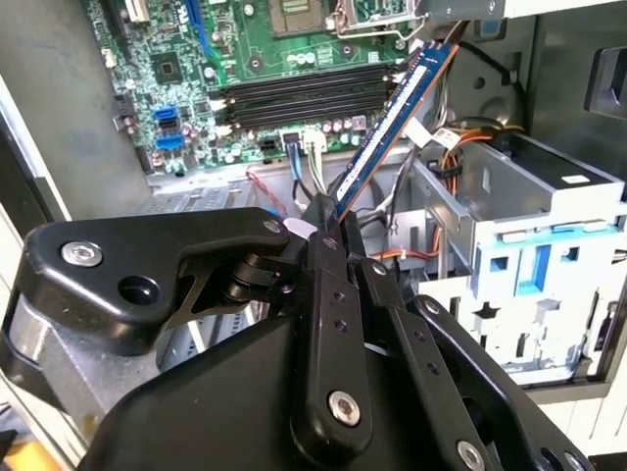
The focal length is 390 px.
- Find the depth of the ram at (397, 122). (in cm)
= 14.4
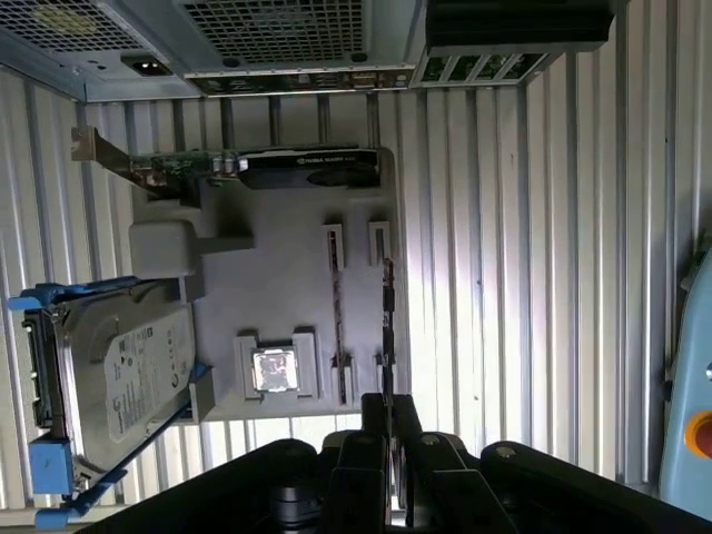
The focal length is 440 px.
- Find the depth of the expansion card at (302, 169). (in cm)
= 27.8
